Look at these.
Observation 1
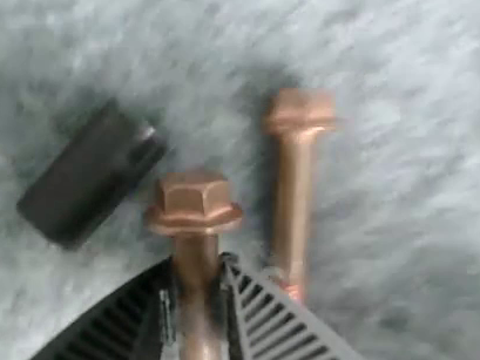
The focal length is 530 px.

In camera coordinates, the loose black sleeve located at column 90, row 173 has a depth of 113mm.
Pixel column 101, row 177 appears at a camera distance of 114mm.
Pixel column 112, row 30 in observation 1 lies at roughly 122mm from the camera.
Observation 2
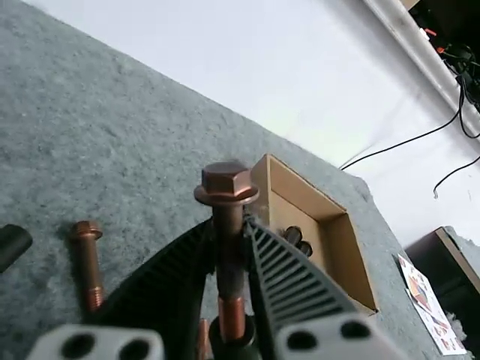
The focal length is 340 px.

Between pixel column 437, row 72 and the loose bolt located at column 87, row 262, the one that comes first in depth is the loose bolt located at column 87, row 262.
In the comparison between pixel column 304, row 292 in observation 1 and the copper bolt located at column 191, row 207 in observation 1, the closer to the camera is the copper bolt located at column 191, row 207 in observation 1.
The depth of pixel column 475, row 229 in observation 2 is 1257mm.
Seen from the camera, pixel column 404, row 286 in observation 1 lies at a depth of 147mm.
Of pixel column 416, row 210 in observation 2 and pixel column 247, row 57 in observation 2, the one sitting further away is pixel column 416, row 210 in observation 2.
